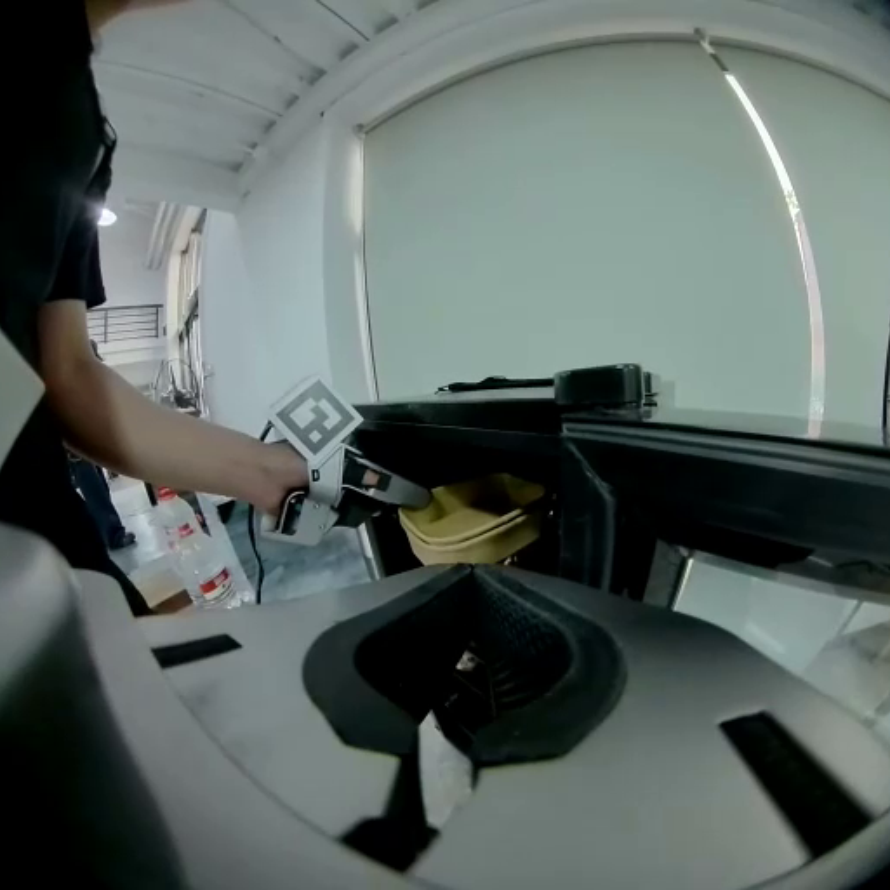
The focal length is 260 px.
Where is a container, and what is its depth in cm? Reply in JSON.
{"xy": [473, 517], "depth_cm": 32.8}
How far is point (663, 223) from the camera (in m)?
0.591
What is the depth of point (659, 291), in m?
0.658
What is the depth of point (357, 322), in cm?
114.7
